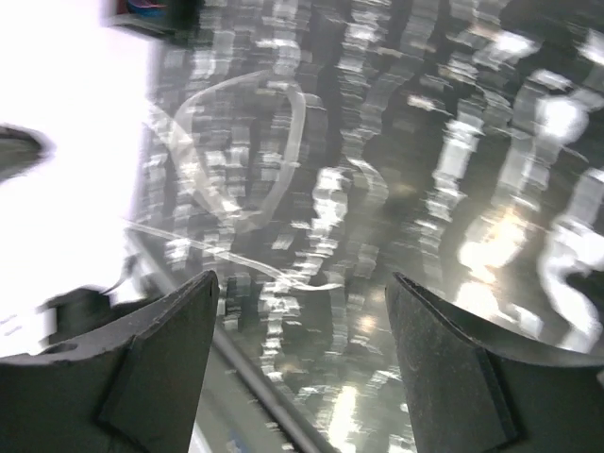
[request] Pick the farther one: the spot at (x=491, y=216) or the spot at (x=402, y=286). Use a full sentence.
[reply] Looking at the spot at (x=491, y=216) and the spot at (x=402, y=286), the one further back is the spot at (x=491, y=216).
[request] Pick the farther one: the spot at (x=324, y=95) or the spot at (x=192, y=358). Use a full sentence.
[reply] Looking at the spot at (x=324, y=95) and the spot at (x=192, y=358), the one further back is the spot at (x=324, y=95).
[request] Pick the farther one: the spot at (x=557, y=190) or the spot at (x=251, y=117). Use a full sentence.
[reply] Looking at the spot at (x=557, y=190) and the spot at (x=251, y=117), the one further back is the spot at (x=251, y=117).
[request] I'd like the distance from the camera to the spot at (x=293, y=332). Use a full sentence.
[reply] The spot at (x=293, y=332) appears at a camera distance of 32.0 cm.
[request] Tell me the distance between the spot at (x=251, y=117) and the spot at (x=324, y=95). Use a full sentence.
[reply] The direct distance between the spot at (x=251, y=117) and the spot at (x=324, y=95) works out to 11.1 cm.
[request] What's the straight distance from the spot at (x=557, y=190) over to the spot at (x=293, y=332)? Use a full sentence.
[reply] The distance separating the spot at (x=557, y=190) and the spot at (x=293, y=332) is roughly 22.5 cm.
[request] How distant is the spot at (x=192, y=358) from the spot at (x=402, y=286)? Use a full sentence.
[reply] Taking depth into account, the spot at (x=402, y=286) and the spot at (x=192, y=358) are 7.1 cm apart.
